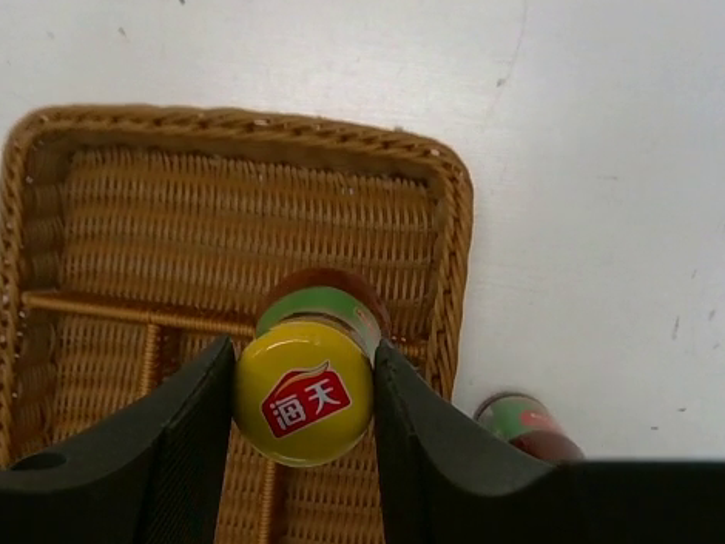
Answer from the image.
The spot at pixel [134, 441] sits 0.077 m from the camera.
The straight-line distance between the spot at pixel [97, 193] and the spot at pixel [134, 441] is 0.385 m.
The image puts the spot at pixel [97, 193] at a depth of 0.419 m.
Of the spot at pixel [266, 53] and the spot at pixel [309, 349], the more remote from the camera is the spot at pixel [266, 53].
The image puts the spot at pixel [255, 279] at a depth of 0.419 m.
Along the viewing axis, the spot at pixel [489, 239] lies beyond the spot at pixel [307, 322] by 0.278 m.
